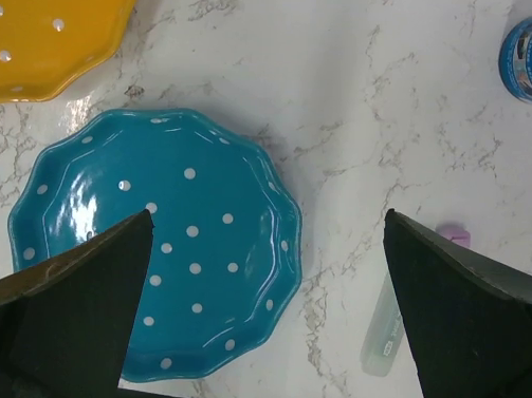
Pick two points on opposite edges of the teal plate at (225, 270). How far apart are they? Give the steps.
Real span ≈ 19.3 cm
Opposite edges: (67, 138), (267, 338)
Span in pixels = √((267 − 67)² + (338 − 138)²) = 283 px
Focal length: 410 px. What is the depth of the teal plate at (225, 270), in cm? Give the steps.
Distance from the camera = focal length × real span / span in pixels = 410 × 19.3 / 283 = 28.0 cm
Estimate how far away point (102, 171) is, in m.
0.28
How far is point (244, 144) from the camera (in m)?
0.27
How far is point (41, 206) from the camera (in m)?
0.28
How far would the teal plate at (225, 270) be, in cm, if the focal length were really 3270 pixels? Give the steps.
Distance from the camera = focal length × real span / span in pixels = 3270 × 19.3 / 283 = 223.0 cm
